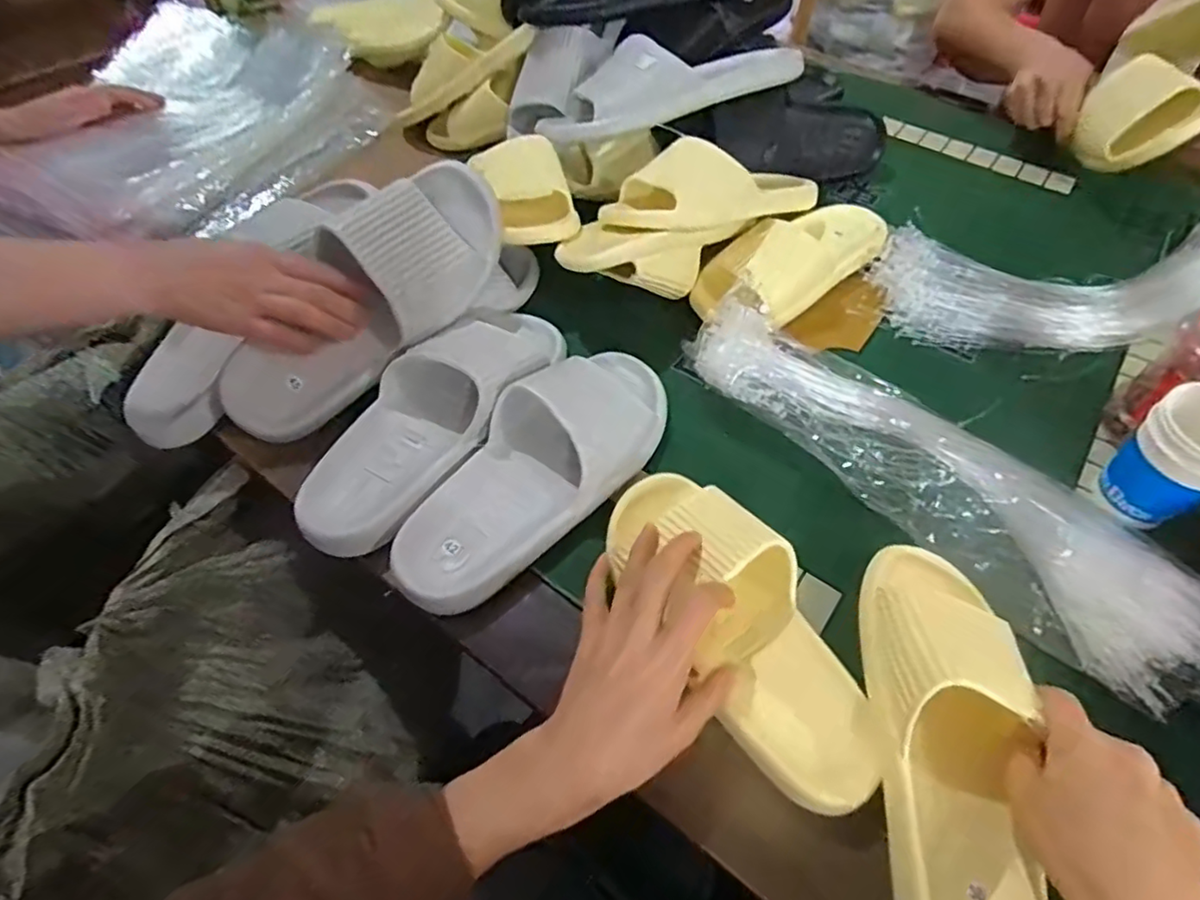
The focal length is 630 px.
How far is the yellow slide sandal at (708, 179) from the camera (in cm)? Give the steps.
Edges: (601, 208), (813, 208)
Actual span ≈ 21.3 cm
Span in pixels = 813 - 601 = 212 px
Depth = focal length * actual span / span in pixels = 630 * 21.3 / 212 = 63.3 cm
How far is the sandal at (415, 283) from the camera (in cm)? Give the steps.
Edges: (222, 407), (492, 192)
Actual span ≈ 29.1 cm
Span in pixels = sqrt((492 - 222)^2 + (407 - 192)^2) = 345 px
Depth = focal length * actual span / span in pixels = 630 * 29.1 / 345 = 53.1 cm
